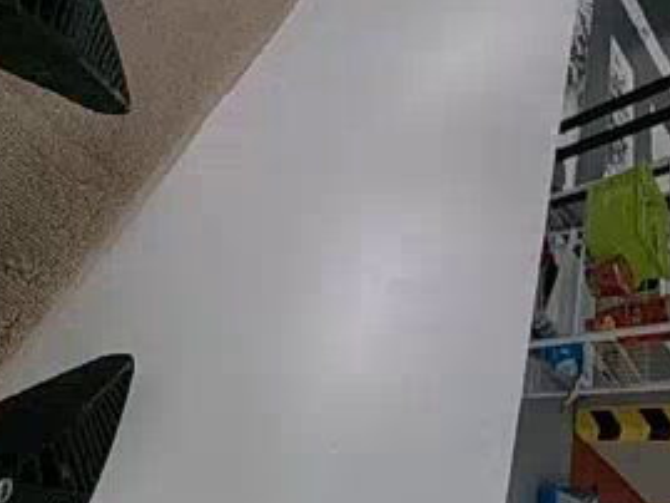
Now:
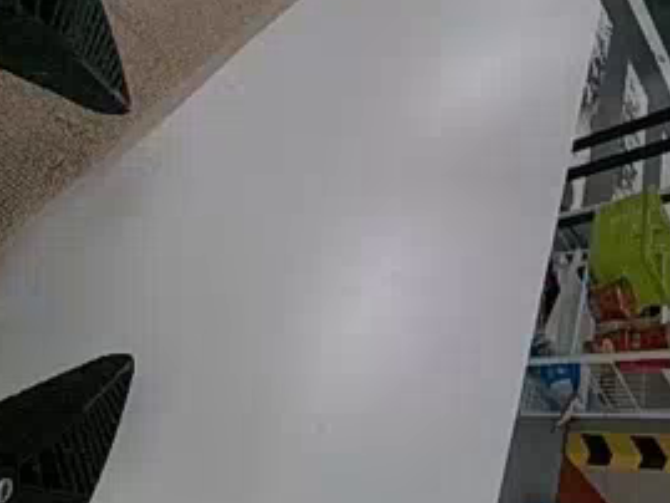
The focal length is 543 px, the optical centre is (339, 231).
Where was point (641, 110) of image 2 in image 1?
[627, 84]
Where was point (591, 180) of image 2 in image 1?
[582, 158]
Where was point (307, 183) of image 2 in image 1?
[298, 199]
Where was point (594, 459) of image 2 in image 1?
[603, 434]
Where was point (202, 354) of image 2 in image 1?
[208, 379]
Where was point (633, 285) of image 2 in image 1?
[630, 260]
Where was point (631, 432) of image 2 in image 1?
[638, 405]
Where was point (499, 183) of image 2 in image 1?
[487, 178]
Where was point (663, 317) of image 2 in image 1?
[662, 290]
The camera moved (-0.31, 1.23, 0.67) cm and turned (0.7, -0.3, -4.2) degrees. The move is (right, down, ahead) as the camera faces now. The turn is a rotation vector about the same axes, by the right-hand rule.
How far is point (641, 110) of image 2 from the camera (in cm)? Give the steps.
In image 1: (627, 84)
Lens distortion: small
Without the rotation = (627, 84) rotated by (-0.7, 0.3, 4.2) degrees = (640, 112)
Parallax in y = 112 - 110 = 2 px, too small to triangulate
Depth ≈ 418.6 cm
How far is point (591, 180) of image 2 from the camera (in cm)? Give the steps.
In image 1: (582, 158)
Lens distortion: small
Without the rotation = (582, 158) rotated by (-0.7, 0.3, 4.2) degrees = (590, 183)
Parallax in y = 183 - 180 = 3 px, too small to triangulate
Depth ≈ 304.4 cm
